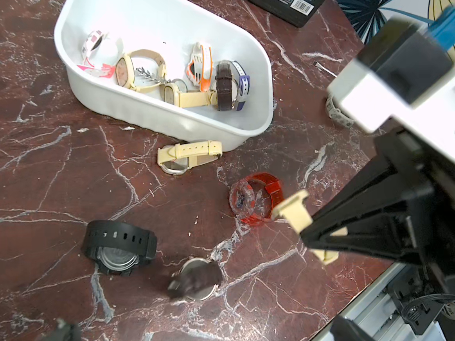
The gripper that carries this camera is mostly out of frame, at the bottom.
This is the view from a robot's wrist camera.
Compute the distance from the fingertips to the white storage box seen at (x=115, y=3). Answer in centimetres.
=> 37
how far sideways is the cream watch seen at (x=178, y=158) from the tool tip
Answer in centimetres. Positive means left.
=> +3
Would a 30 cm advance of the TCP along its approach vector fall short of the cream watch seen at (x=178, y=158)?
=> No.
